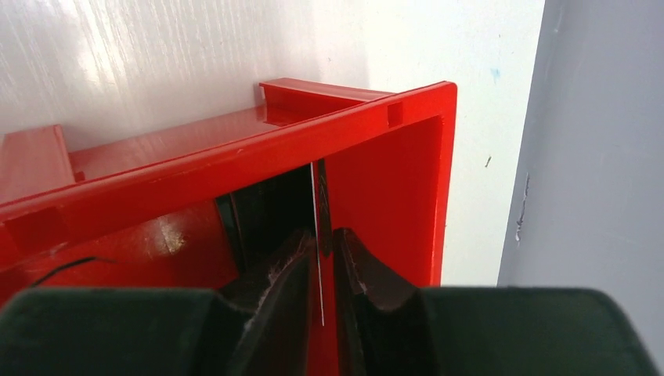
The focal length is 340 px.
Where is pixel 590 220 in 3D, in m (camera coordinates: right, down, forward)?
(0.296, 0.038, 0.379)

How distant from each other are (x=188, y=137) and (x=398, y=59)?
0.141 m

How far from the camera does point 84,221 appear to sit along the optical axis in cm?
6.0

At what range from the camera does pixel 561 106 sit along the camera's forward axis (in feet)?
1.184

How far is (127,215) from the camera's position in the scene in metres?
0.065

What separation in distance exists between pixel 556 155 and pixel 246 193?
14.80 inches

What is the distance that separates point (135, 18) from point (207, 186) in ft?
0.282

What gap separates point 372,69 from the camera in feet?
0.647

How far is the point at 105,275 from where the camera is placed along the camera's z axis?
0.443ft

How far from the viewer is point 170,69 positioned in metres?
0.131

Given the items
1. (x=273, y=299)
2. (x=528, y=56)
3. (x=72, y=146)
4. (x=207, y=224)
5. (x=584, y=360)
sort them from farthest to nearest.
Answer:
(x=528, y=56)
(x=207, y=224)
(x=72, y=146)
(x=273, y=299)
(x=584, y=360)

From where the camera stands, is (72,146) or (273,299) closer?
(273,299)

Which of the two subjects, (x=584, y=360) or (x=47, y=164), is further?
(x=47, y=164)

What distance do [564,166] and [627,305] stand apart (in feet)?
0.554

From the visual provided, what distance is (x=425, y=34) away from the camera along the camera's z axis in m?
0.217

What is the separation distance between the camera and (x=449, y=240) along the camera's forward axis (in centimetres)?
33.0

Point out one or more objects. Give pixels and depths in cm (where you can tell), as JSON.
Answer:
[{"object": "glossy red plastic bin", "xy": [236, 157], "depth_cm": 7.5}, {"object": "thin card", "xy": [317, 212]}]

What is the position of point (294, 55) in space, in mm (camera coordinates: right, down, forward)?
(-17, -63, 162)
